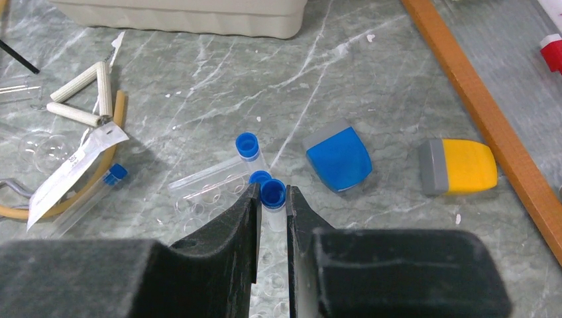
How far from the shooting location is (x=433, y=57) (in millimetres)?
279

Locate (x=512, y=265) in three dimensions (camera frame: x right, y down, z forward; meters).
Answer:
(0.174, 0.083, 0.219)

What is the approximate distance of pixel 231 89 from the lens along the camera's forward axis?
0.277 meters

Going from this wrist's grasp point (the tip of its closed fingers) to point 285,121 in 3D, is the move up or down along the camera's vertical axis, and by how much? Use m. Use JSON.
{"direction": "up", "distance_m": 0.052}

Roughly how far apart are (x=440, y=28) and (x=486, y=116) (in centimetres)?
9.3

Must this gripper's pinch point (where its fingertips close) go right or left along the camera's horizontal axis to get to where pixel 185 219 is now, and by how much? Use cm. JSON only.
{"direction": "left", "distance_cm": 7.8}

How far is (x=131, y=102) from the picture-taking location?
0.277m

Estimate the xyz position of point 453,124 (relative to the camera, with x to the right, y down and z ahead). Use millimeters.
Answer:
(151, -29, 257)

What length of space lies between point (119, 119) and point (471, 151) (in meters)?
0.308

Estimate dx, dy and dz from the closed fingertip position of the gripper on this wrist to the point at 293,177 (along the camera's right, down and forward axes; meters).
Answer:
(0.012, -0.001, 0.098)

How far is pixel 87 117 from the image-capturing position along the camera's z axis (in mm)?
265

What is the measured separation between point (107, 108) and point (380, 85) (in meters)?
0.258

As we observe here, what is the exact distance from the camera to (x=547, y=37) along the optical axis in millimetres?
257

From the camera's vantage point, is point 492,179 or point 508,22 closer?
point 492,179

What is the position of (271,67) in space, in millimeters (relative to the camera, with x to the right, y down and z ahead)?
(-15, -89, 283)

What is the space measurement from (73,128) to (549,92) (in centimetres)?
44.4

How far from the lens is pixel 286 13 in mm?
249

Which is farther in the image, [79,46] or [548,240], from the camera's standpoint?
[79,46]

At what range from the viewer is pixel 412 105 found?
26.4 centimetres

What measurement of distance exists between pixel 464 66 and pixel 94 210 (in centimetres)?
34.7

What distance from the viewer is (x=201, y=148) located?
0.852 feet

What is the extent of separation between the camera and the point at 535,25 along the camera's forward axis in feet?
0.914

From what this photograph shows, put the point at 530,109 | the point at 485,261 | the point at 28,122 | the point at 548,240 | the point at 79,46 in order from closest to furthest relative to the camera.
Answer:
the point at 485,261 → the point at 548,240 → the point at 530,109 → the point at 28,122 → the point at 79,46

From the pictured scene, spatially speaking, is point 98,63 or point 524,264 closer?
point 524,264

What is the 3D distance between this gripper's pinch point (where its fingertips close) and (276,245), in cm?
9.5

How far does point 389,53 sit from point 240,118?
15.9 centimetres

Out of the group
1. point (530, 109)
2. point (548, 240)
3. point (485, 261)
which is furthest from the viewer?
point (530, 109)
